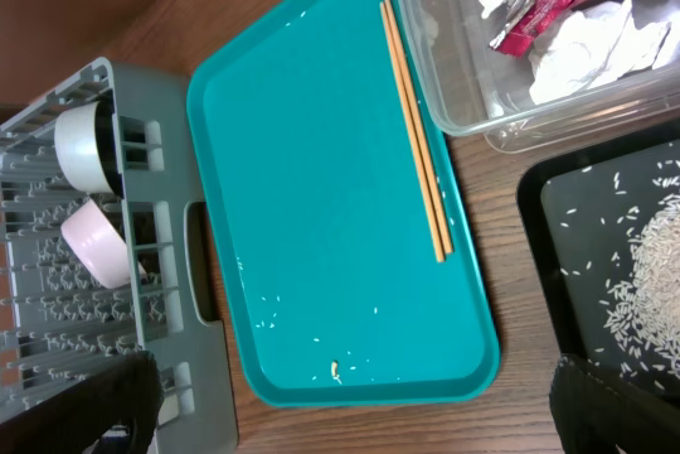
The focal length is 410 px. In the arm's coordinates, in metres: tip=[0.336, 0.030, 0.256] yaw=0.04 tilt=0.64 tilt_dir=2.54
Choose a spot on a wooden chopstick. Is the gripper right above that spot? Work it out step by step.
Wooden chopstick: at (398, 57)
Going straight down, the gripper lands at: (528, 252)
Error right in the image ≈ -0.111 m
Error up in the image ≈ 0.169 m
Image right, in the arm's axes = (cos(yaw), sin(yaw)) = (cos(0.04), sin(0.04)) = (0.999, 0.040)
Image up, in the arm's axes = (-sin(yaw), cos(yaw)) = (-0.040, 0.999)
Move = error right × image right + error up × image up = -0.111 × (0.999, 0.040) + 0.169 × (-0.040, 0.999) = (-0.118, 0.164) m
Target = tip + move = (0.336, 0.030) + (-0.118, 0.164) = (0.218, 0.194) m
Length of the move = √((-0.118)² + 0.164²) = 0.202 m
Lined up (within 0.02 m)? 0.202 ≥ 0.02, so no
